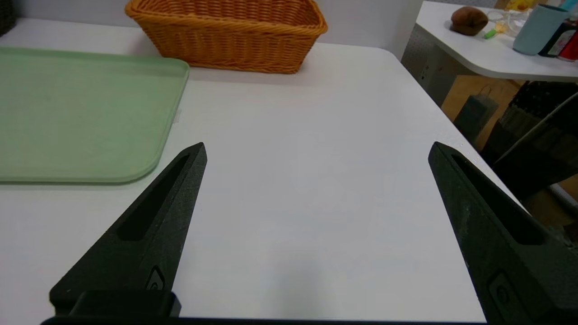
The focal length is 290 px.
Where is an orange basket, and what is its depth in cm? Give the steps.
Location: (230, 40)
Edge pixels: (148, 37), (319, 37)
Size in pixels = 319 - 148 = 171 px
Actual size ~ 25.3 cm
Distance from the camera = focal length * actual size / size in pixels = 290 * 25.3 / 171 = 42.9 cm
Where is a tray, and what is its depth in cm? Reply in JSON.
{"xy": [76, 117], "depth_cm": 34.4}
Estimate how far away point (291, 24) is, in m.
0.571
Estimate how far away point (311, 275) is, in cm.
23.5
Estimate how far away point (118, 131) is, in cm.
33.5
